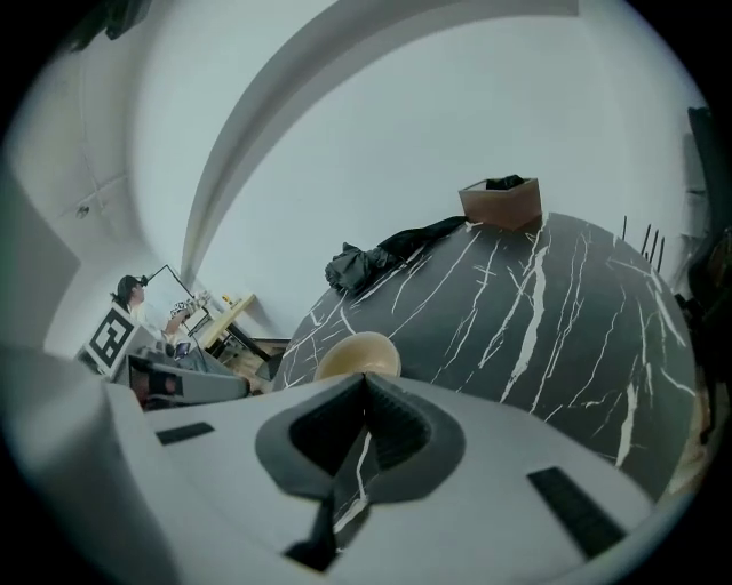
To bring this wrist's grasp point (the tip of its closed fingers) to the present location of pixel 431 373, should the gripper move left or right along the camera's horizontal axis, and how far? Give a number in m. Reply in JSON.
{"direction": "right", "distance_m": 0.093}

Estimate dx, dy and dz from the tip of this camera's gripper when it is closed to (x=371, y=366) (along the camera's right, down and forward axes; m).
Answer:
(0.015, 0.056, 0.128)

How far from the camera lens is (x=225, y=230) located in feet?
3.268

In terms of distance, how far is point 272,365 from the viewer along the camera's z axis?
5.385 ft

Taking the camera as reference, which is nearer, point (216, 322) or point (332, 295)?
point (332, 295)

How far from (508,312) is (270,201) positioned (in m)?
0.998

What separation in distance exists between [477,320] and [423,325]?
0.277ft

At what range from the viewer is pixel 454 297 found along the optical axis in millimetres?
283

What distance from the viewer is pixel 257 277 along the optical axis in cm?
120.5

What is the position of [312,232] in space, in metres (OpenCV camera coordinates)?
(-0.256, -0.280, 0.798)

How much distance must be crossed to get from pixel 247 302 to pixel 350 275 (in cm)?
140.6

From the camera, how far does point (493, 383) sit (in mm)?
153

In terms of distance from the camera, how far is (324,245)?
82.3 cm

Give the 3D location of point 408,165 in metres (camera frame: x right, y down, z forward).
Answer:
(0.146, -0.420, 0.497)

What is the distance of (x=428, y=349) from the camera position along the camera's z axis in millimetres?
234

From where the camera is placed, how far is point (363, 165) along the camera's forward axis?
1.773 feet

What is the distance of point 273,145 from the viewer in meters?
0.562

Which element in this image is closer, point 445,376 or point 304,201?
point 445,376

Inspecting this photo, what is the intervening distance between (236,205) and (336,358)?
1115 millimetres

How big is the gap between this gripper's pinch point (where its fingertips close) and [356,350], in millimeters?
140

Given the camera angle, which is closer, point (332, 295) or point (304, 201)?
point (332, 295)

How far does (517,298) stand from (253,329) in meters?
2.579

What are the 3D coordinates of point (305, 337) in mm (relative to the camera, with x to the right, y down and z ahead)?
(-150, 121, 415)

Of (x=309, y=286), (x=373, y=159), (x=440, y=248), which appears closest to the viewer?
(x=440, y=248)

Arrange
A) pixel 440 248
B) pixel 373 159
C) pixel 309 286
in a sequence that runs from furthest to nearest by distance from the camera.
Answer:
pixel 309 286 → pixel 373 159 → pixel 440 248

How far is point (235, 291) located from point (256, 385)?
3.333 ft

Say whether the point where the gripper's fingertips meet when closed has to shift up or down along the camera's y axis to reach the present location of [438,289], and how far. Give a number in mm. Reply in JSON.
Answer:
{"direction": "up", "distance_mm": 54}
